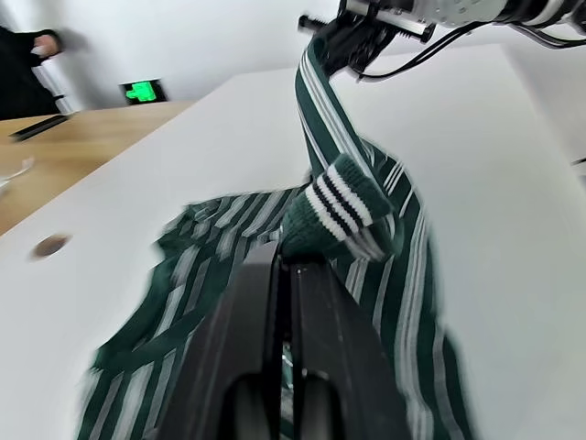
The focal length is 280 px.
the surface at x=572, y=229 camera range:
245 millimeters
distance camera to the surface at x=70, y=253:
342 millimeters
the surface at x=26, y=393 depth value:
212 millimeters
nearer the camera, the surface at x=2, y=326 or the surface at x=336, y=115:
the surface at x=336, y=115
measured distance the surface at x=572, y=229 to the surface at x=70, y=253:
533 millimeters
the surface at x=37, y=387 distance from lens:
215 millimeters
camera-to-surface at x=439, y=304 distance:
209 millimeters
